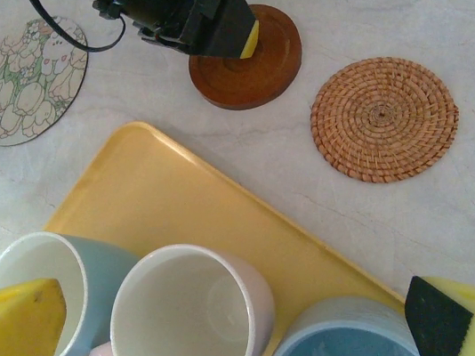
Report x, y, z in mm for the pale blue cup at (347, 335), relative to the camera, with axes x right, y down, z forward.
80, 116, 235
